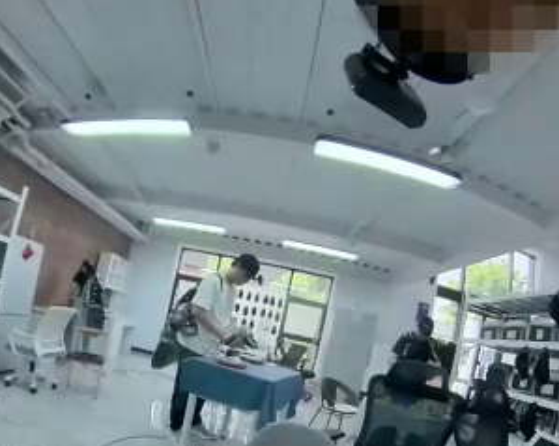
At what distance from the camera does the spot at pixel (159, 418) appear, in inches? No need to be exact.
The camera is 83 inches from the spot at pixel (159, 418).
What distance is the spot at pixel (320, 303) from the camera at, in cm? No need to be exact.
Roughly 544 centimetres.
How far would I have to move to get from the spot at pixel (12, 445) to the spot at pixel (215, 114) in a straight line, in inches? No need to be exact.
Roughly 123 inches in a straight line.
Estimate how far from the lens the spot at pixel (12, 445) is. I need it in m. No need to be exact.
I'd estimate 0.90 metres.
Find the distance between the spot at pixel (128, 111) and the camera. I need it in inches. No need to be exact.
It's about 106 inches away.
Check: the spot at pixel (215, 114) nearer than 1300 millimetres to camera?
no
